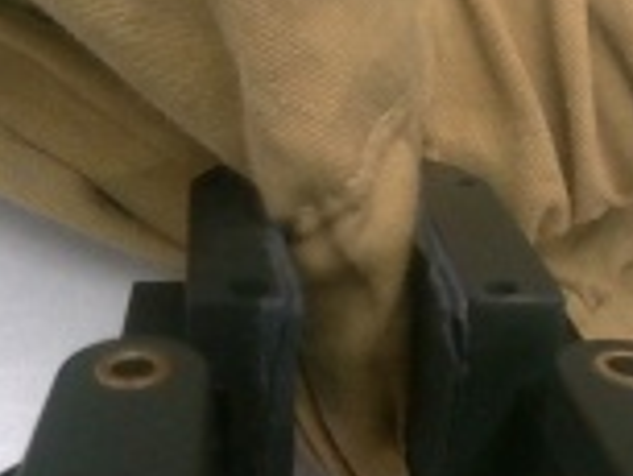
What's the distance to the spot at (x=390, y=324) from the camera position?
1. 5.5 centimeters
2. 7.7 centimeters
2. 7.7 centimeters
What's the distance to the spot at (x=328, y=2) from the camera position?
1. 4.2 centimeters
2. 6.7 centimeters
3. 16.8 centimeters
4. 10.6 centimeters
2. 6.7 centimeters
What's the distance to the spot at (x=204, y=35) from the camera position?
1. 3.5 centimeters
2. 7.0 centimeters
2. 7.0 centimeters
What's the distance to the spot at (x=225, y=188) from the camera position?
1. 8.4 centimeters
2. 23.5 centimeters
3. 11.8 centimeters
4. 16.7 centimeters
1. 8.4 centimeters
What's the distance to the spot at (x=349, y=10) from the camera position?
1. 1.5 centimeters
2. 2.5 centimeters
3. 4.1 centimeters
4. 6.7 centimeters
4. 6.7 centimeters
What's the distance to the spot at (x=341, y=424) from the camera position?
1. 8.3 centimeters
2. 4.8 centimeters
1. 8.3 centimeters
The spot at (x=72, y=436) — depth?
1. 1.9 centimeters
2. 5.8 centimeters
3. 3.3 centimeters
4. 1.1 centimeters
2. 5.8 centimeters
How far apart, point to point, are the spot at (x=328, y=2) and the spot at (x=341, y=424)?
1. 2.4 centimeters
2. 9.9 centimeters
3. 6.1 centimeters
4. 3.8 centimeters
4. 3.8 centimeters
